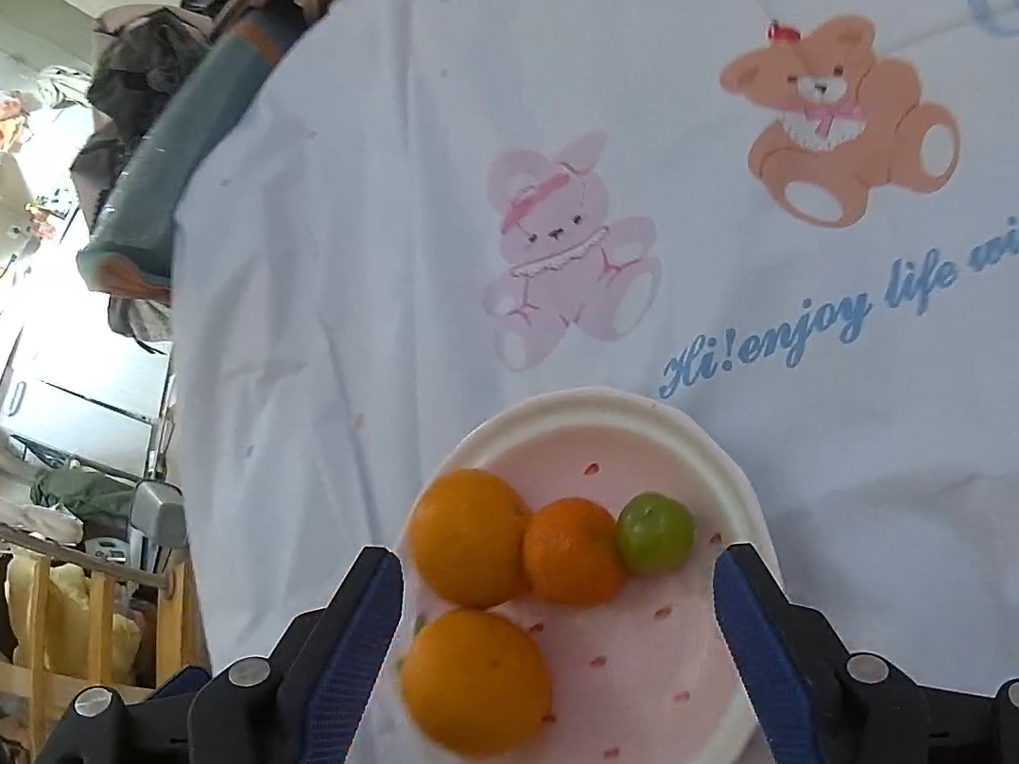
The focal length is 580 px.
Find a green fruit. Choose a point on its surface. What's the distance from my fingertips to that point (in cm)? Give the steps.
Where the fingertips would meet: pixel (562, 566), depth: about 12.9 cm
Green fruit: pixel (656, 527), depth: about 21.3 cm
Ahead = object depth - fingertip depth = 21.3 - 12.9 = 8.4 cm
Right of the fingertips: about 3.6 cm
Down from the fingertips: about 0.9 cm
Straight-line distance = sqrt(ahead^2 + right^2 + down^2) = sqrt(8.4^2 + 3.6^2 + 0.9^2) = 9.2 cm
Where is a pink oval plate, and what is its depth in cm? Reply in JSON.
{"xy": [651, 722], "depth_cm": 20.6}
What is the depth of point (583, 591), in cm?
21.9
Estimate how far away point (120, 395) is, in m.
2.011
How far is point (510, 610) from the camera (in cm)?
26.4
